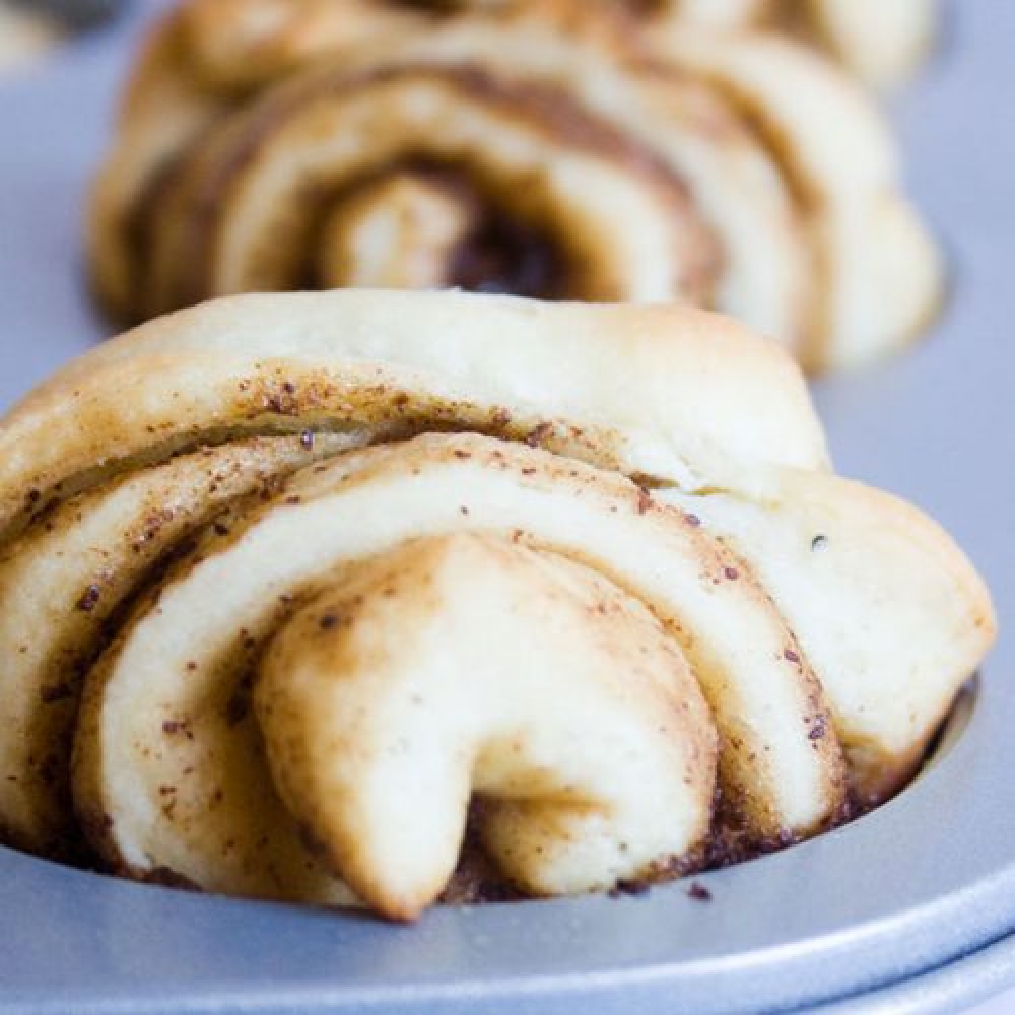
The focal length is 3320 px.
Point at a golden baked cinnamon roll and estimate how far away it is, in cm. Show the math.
Location: (524, 183)
Endpoints: (110, 165), (914, 214)
Apparent size = √((914 - 110)² + (214 - 165)²) = 805 px
Actual size ≈ 7.3 cm
Distance = focal length × actual size / apparent size = 3320 × 7.3 / 805 = 30.1 cm
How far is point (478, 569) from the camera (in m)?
0.197
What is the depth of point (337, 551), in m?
0.200
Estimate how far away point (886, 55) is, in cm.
38.0
